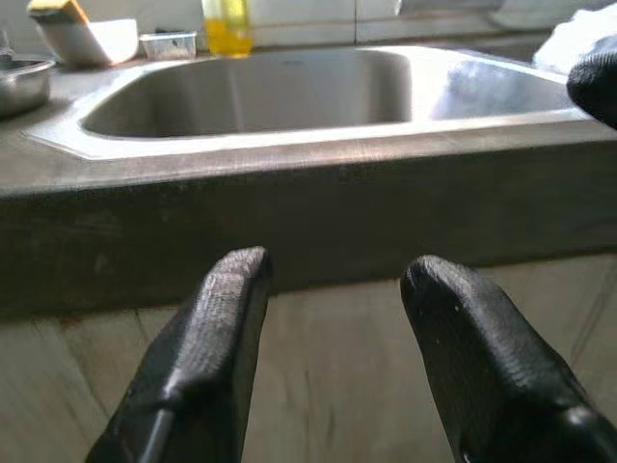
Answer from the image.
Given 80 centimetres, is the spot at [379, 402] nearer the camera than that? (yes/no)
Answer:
yes
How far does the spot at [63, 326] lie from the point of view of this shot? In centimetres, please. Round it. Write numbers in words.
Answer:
twenty-four centimetres
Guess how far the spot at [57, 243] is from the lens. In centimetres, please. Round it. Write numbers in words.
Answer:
nineteen centimetres
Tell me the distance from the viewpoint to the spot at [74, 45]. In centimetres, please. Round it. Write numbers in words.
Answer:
fifty-two centimetres
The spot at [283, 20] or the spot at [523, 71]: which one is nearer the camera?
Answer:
the spot at [523, 71]
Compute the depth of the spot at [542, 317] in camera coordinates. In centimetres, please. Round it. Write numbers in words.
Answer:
twenty-eight centimetres
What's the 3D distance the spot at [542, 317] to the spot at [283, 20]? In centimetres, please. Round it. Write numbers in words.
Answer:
fifty-eight centimetres
